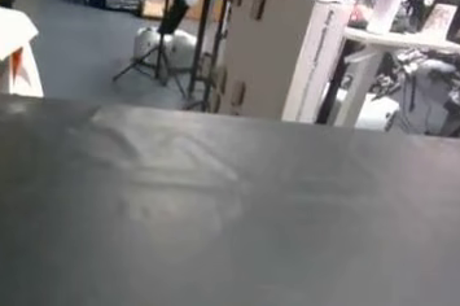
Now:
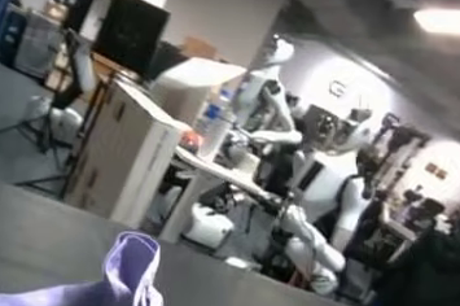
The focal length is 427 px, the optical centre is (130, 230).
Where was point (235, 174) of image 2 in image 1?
[419, 38]
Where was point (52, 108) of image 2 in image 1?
[162, 35]
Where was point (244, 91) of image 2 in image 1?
out of view
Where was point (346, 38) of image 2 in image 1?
out of view
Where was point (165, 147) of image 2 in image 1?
[331, 30]
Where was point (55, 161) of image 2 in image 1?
[179, 90]
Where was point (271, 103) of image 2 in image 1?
out of view
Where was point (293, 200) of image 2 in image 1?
out of view
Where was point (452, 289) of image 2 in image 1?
out of view
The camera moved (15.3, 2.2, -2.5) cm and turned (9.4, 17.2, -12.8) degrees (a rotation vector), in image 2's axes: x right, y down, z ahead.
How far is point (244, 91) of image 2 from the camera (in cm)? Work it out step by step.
In image 1: out of view, so can't triangulate
Estimated depth ≈ 279.5 cm
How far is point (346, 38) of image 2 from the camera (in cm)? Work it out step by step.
In image 1: out of view, so can't triangulate
Estimated depth ≈ 536.4 cm
